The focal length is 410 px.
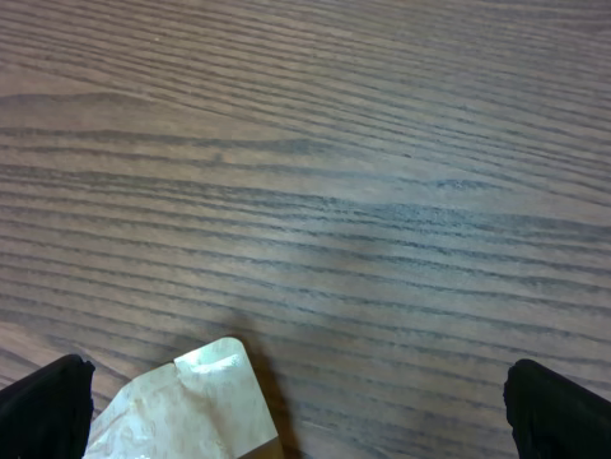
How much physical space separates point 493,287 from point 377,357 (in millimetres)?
57

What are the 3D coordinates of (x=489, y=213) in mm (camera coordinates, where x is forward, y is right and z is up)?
(176, 79, 7)

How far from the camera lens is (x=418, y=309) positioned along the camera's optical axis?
0.572 feet

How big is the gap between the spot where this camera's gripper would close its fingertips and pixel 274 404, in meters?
0.092

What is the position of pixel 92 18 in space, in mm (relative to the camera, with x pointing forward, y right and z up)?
(211, -109, 108)

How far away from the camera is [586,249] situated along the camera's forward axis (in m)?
0.170

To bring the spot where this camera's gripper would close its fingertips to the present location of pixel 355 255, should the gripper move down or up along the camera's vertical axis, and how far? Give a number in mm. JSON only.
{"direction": "up", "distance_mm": 23}

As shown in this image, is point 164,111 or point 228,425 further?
point 164,111

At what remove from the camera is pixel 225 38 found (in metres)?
0.201

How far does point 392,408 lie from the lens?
0.560 ft

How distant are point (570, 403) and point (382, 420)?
11.0 cm

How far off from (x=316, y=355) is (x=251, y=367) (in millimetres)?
28

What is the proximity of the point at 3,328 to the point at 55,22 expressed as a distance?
0.155 m

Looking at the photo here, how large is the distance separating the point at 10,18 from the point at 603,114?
0.294 m

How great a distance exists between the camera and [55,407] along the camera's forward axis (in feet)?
0.268

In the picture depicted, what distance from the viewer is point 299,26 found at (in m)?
0.197

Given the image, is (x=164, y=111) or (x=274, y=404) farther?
(x=164, y=111)

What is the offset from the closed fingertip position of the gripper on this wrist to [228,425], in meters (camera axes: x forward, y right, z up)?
(0.065, -0.031, -0.041)

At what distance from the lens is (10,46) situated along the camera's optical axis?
0.702ft

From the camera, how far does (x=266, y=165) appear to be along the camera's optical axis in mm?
190

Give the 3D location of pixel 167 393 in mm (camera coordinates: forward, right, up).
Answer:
(162, -54, -64)

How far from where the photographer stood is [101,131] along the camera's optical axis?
202 mm

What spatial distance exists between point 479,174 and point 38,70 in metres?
0.222

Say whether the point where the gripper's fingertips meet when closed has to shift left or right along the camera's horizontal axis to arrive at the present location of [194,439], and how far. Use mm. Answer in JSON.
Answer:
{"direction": "left", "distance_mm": 43}

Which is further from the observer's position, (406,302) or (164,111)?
(164,111)
